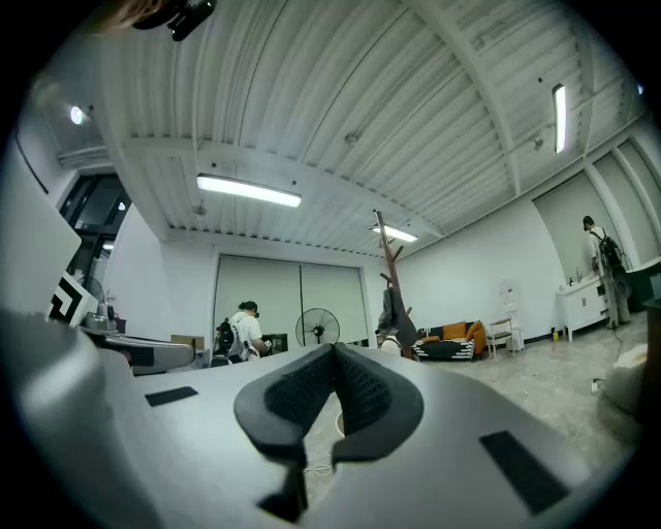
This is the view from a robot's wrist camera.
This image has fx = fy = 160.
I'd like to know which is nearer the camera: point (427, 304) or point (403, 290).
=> point (427, 304)
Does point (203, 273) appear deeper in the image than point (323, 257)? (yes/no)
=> no
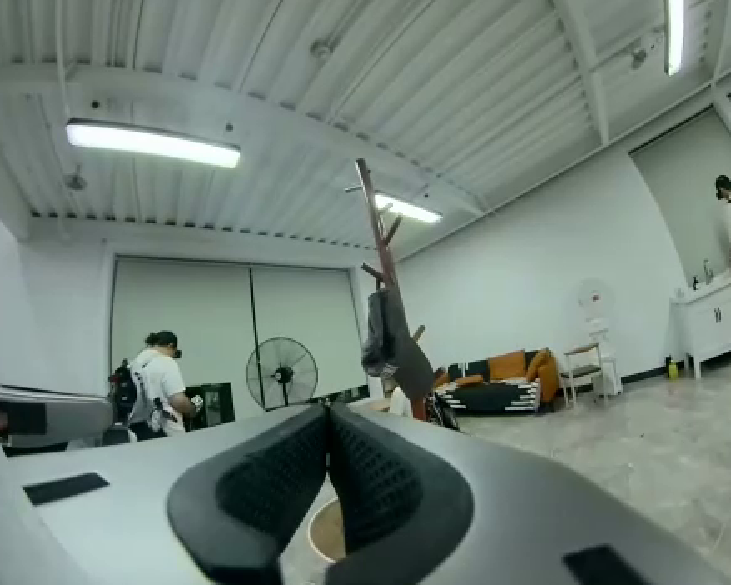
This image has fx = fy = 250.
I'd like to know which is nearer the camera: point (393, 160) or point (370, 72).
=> point (370, 72)
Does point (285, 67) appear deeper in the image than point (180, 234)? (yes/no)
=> no
